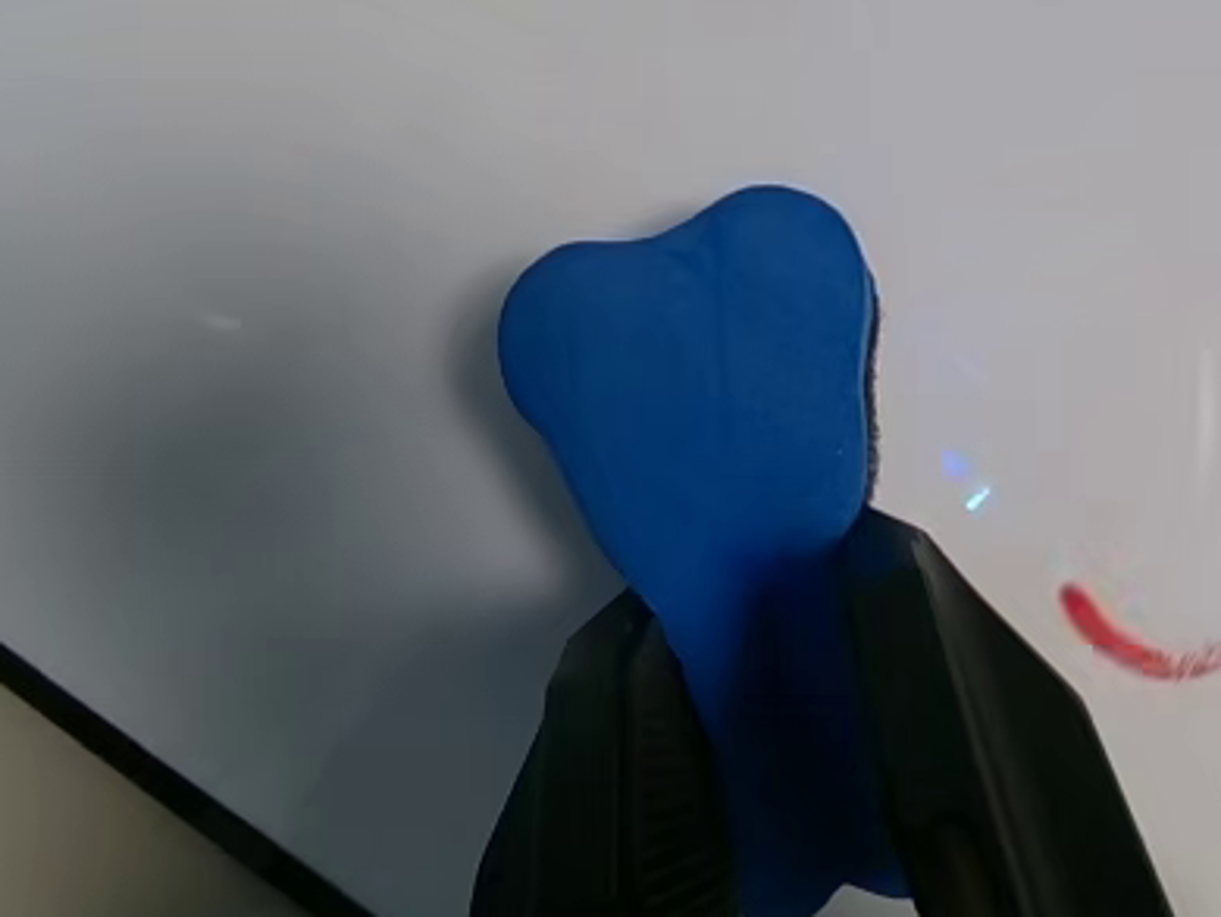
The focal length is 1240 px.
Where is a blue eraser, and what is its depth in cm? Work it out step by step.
Position in the image: (684, 367)
Opposite edges: (659, 236), (859, 885)
Size in the image = √((859 - 659)² + (885 - 236)²) = 679 px
True size ≈ 7.2 cm
Depth = focal length × true size / size in the image = 1240 × 7.2 / 679 = 13.1 cm
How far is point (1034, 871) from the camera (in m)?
0.081
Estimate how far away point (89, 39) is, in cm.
16.8
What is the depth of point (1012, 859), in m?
0.081
